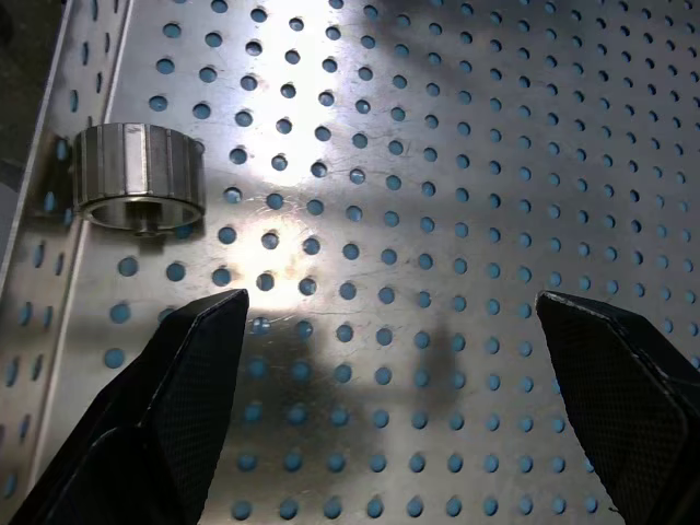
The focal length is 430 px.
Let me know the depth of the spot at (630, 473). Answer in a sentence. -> As far as I can tell, the spot at (630, 473) is 6.6 cm from the camera.
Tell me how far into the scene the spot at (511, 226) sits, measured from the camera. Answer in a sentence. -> The camera sees the spot at (511, 226) at a depth of 17.6 cm.
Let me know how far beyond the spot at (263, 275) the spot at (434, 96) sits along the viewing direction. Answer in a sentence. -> The extra depth of the spot at (434, 96) over the spot at (263, 275) is 3.0 cm.
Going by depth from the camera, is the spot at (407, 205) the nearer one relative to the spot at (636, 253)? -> yep
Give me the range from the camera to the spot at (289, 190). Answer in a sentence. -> The spot at (289, 190) is at a depth of 15.4 cm.
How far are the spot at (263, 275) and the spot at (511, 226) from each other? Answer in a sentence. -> distance from the spot at (263, 275) to the spot at (511, 226) is roughly 10.0 cm
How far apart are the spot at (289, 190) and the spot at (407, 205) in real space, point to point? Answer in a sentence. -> A straight line from the spot at (289, 190) to the spot at (407, 205) would be 4.5 cm long.
